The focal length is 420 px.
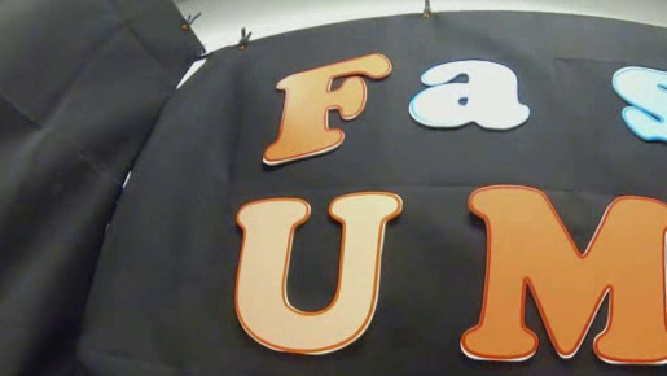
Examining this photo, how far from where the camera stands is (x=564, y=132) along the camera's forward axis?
0.698 meters

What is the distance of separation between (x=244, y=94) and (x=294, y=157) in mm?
308

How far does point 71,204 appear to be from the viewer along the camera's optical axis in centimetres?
70.6

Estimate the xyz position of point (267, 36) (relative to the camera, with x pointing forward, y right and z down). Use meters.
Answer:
(1.149, -0.206, -0.515)

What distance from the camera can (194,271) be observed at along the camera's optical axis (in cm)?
76.4

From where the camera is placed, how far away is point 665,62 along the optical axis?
0.728 m

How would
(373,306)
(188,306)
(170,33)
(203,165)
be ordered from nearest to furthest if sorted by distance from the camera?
(373,306)
(188,306)
(203,165)
(170,33)

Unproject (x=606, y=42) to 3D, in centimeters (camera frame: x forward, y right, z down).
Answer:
(80.0, 60.6, -46.1)

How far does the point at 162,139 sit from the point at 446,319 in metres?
0.767

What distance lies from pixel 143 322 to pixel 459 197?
637 millimetres

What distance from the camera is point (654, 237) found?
533mm

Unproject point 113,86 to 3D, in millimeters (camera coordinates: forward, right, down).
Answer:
(864, -518, -310)

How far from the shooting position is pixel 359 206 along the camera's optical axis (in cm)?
73.3

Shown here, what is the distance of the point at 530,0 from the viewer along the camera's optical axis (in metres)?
1.000

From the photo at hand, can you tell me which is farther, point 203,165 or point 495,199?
point 203,165

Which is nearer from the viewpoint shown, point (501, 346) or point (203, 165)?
point (501, 346)

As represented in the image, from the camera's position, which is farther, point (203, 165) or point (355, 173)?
point (203, 165)

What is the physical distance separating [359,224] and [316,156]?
0.677 ft

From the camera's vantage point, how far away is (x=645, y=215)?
0.558 m

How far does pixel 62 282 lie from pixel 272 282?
1.358ft

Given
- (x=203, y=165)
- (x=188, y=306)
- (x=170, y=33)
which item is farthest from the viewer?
(x=170, y=33)

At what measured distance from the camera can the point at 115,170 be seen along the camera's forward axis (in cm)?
83.2

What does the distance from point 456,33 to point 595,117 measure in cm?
40.6
